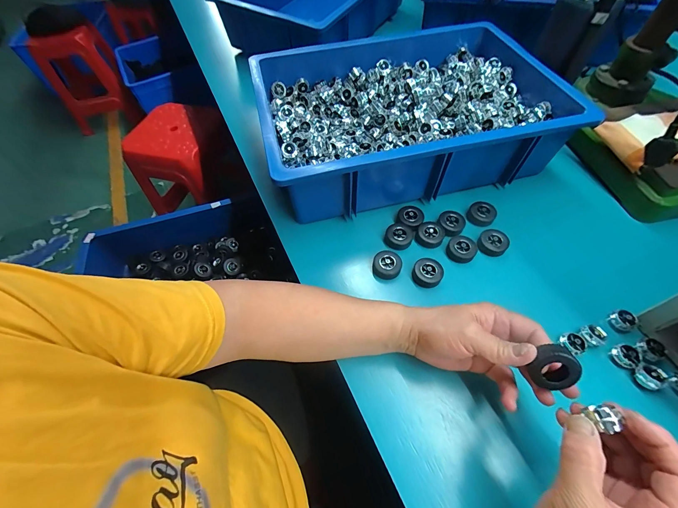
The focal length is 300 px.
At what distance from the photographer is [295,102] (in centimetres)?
55.8

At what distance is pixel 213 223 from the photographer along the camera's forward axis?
72.1cm

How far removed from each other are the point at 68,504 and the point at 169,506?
2.46 inches

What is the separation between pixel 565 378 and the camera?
248 mm

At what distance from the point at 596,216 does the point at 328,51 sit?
1.767ft

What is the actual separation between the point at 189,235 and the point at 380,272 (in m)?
0.54

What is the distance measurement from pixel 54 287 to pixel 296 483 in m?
0.39

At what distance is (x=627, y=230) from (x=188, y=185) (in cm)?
122.4

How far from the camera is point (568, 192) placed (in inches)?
19.33

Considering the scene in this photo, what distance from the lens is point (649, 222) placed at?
1.507 feet

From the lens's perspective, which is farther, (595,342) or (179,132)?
(179,132)

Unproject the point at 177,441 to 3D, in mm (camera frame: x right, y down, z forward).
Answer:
(-125, 145, 232)

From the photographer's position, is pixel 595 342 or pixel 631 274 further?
pixel 631 274

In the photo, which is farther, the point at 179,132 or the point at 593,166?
the point at 179,132

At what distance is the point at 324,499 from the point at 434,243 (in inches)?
16.85

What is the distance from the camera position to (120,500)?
178 millimetres

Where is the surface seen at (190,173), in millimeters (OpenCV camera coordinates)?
(-529, -290, 1072)

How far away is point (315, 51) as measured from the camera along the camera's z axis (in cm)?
54.8

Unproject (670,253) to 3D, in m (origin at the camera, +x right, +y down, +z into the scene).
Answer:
(0.497, 0.000, 0.450)

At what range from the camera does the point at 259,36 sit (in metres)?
0.84

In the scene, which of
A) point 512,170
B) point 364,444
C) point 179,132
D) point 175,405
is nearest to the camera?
point 175,405

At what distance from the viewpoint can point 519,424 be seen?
0.31m

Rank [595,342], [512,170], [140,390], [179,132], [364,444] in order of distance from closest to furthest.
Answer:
[140,390], [595,342], [512,170], [364,444], [179,132]
